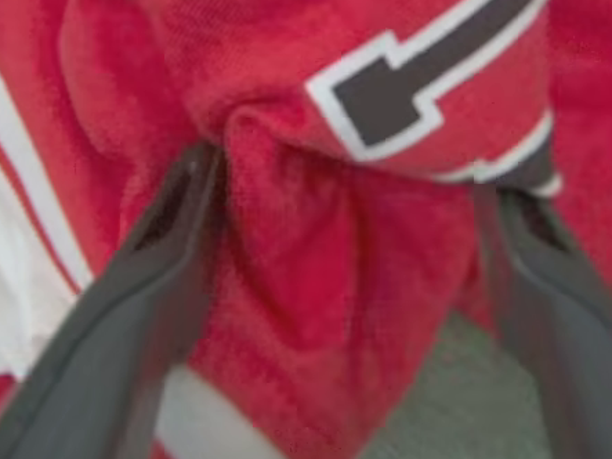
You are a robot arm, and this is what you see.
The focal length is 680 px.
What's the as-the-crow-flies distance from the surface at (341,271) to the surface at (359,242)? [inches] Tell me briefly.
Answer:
It comes to 0.2 inches.
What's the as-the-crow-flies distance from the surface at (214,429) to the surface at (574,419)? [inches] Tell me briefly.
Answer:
It comes to 2.1 inches.
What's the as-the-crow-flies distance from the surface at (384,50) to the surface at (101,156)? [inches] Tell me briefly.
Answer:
It comes to 2.1 inches.
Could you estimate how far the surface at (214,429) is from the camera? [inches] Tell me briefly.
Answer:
I'd estimate 4.1 inches.
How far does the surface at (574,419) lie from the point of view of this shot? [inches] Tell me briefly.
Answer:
Roughly 2.8 inches from the viewpoint.
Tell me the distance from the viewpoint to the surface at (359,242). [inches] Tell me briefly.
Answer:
4.2 inches from the camera.
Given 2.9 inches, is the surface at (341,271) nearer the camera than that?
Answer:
No.
